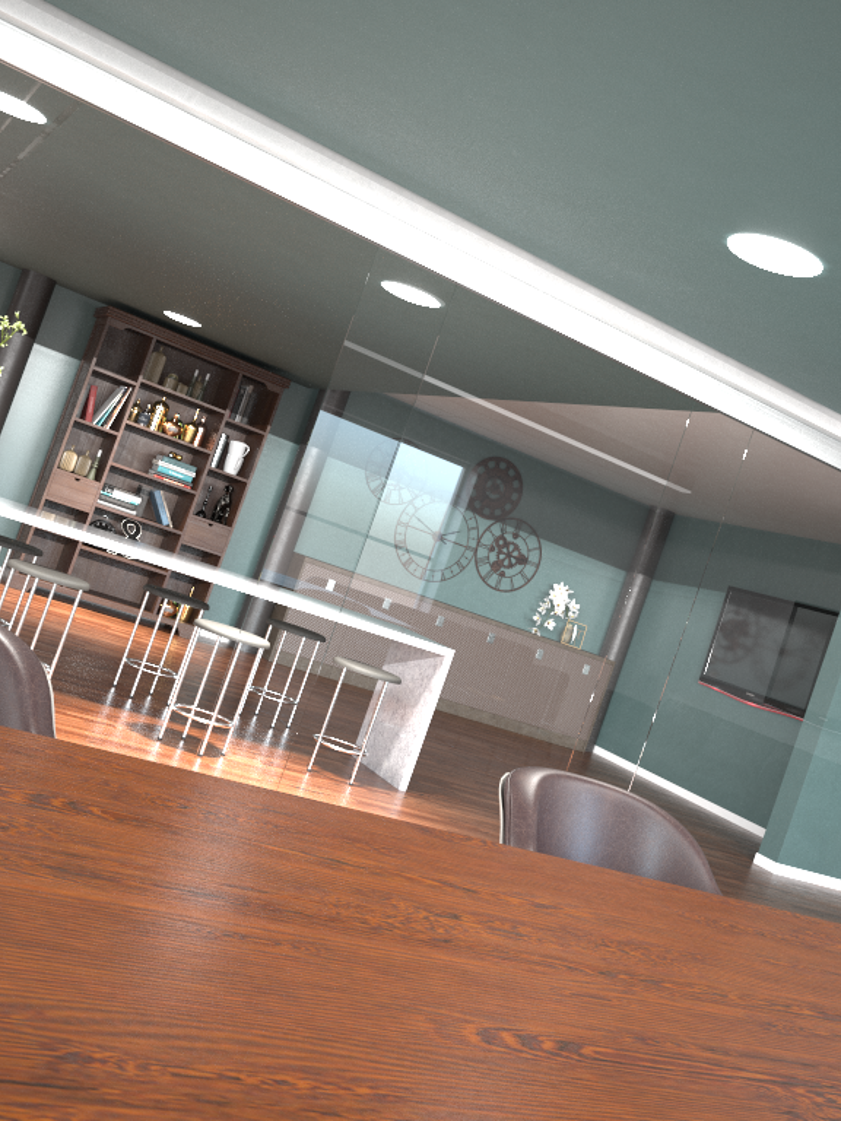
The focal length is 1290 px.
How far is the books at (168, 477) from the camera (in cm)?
917.3
